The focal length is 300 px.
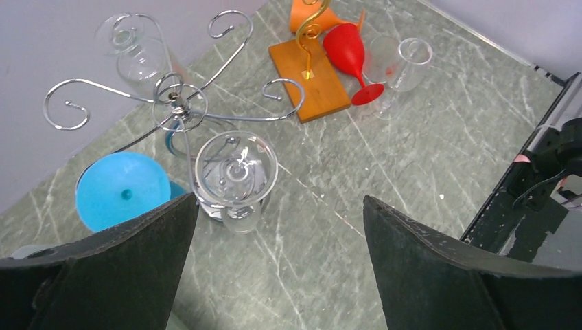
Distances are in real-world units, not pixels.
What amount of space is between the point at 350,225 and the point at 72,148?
0.598m

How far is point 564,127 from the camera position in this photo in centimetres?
53.5

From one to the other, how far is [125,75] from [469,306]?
0.399 m

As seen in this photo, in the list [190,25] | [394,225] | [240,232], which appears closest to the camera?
[394,225]

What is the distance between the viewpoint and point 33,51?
46.2cm

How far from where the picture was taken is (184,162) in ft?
2.049

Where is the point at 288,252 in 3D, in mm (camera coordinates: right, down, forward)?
(-3, 162, 562)

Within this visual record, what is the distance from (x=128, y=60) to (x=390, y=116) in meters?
0.527

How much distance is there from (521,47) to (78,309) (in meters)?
0.996

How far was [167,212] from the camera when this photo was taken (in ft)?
0.378

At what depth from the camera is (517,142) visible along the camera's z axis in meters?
0.650

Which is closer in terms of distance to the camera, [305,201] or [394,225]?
[394,225]

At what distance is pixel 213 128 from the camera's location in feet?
2.143

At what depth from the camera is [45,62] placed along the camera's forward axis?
0.483 m

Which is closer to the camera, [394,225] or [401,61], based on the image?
[394,225]

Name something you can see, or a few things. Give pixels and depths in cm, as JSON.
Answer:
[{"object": "silver rack", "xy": [180, 103], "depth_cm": 29.1}, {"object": "gold rack", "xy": [307, 69], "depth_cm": 67.0}]

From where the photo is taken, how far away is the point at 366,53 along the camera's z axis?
71.2 centimetres

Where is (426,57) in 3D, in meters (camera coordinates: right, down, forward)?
(0.243, -0.195, 0.525)
